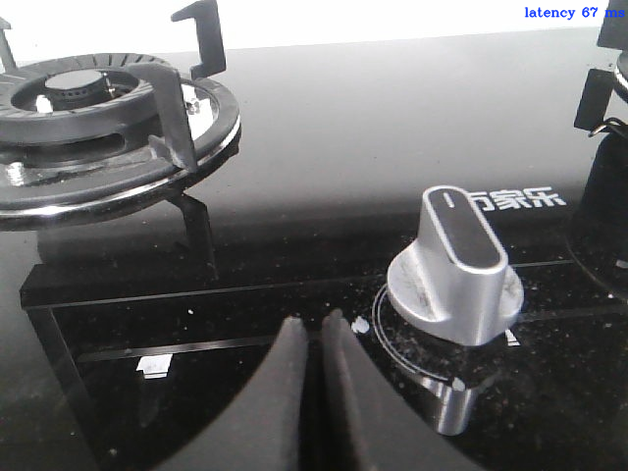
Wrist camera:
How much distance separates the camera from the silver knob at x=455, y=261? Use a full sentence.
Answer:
The silver knob at x=455, y=261 sits 13.6 cm from the camera.
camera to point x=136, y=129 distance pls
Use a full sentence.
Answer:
The distance between the lens and point x=136, y=129 is 29.5 cm.
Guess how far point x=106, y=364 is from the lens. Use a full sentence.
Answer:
In camera coordinates, point x=106, y=364 has a depth of 16.5 cm.
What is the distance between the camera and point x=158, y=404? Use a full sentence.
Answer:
Looking through the camera, point x=158, y=404 is about 14.9 cm away.
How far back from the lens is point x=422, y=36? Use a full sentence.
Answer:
The camera sees point x=422, y=36 at a depth of 57.1 cm.
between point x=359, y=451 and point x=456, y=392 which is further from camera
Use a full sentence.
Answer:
Between point x=359, y=451 and point x=456, y=392, the more distant from the lens is point x=456, y=392.
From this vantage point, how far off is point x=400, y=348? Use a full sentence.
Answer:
Point x=400, y=348 has a depth from the camera of 16.1 cm.
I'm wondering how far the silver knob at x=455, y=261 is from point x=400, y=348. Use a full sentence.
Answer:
The 3D distance between point x=400, y=348 and the silver knob at x=455, y=261 comes to 4.1 cm.
